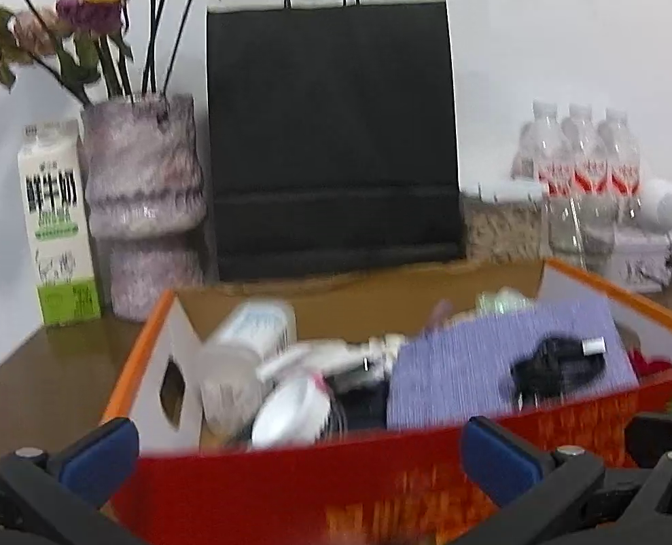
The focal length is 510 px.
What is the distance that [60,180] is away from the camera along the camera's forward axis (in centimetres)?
49.4

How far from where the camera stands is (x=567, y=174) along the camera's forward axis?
1.943 feet

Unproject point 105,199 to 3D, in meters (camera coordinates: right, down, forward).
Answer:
(-0.234, -0.077, 0.478)

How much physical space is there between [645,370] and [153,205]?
449 mm

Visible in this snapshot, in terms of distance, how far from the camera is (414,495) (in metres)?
0.195

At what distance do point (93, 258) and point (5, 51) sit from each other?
256 millimetres

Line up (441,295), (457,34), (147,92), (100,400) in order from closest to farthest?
(100,400)
(441,295)
(147,92)
(457,34)

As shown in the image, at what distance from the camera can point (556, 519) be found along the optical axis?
0.233 feet

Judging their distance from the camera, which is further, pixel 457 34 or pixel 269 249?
pixel 457 34

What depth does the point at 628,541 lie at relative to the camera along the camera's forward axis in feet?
0.189

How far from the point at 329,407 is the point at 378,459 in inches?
1.99

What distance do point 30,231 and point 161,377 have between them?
0.340m

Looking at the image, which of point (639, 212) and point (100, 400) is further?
point (639, 212)

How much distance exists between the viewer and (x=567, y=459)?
9.5 centimetres

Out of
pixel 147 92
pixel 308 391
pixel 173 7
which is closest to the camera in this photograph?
pixel 308 391

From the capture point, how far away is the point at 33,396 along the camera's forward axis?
359mm

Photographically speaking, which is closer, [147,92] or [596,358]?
[596,358]

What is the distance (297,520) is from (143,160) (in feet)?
1.296

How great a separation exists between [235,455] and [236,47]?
42.5 centimetres

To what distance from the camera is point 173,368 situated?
11.94 inches

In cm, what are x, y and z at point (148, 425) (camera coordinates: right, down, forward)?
(-9.0, 7.4, 22.5)

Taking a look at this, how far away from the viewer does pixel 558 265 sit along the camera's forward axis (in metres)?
0.411

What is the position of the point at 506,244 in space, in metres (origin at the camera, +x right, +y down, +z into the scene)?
(0.192, -0.032, 0.549)
